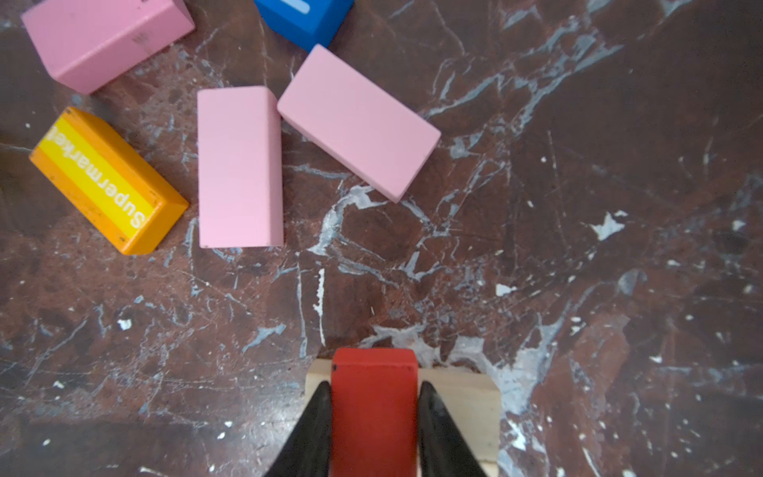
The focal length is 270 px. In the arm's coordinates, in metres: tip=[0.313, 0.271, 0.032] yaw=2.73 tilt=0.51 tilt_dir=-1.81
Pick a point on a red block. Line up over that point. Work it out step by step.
Red block: at (374, 408)
Going straight down, the gripper lands at: (369, 394)
Offset right in the image ≈ 0.002 m
Offset up in the image ≈ 0.000 m
Image right, in the arm's axes = (cos(yaw), sin(yaw)) = (cos(2.73), sin(2.73)) = (-0.916, 0.400)
Image up, in the arm's axes = (-sin(yaw), cos(yaw)) = (-0.400, -0.916)
Move = offset right × image right + offset up × image up = 0.002 × (-0.916, 0.400) + 0.000 × (-0.400, -0.916) = (-0.002, 0.001) m
Goal = tip + move = (0.313, 0.271) + (-0.002, 0.001) = (0.311, 0.272) m
Distance to move = √((-0.002)² + 0.001²) = 0.002 m
Lined up already (within 0.02 m)? 0.002 < 0.02, so yes
